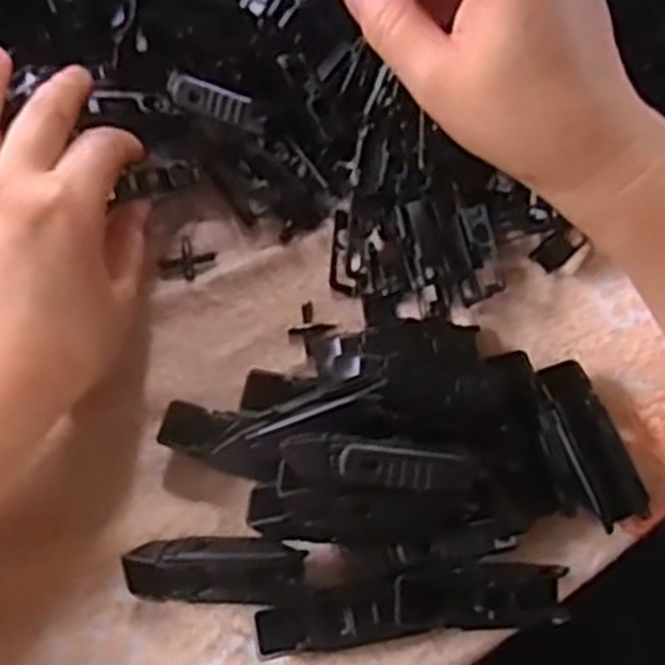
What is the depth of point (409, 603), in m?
0.301
